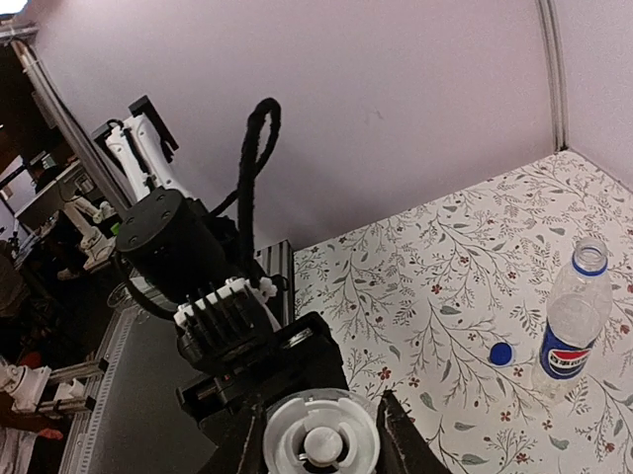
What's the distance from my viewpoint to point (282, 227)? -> About 771 mm
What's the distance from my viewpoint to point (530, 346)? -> About 371 mm
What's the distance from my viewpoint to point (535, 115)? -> About 645 mm
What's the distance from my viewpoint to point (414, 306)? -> About 508 mm
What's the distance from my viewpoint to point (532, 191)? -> About 586 mm
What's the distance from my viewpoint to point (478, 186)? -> About 668 mm
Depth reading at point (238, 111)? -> About 609 mm
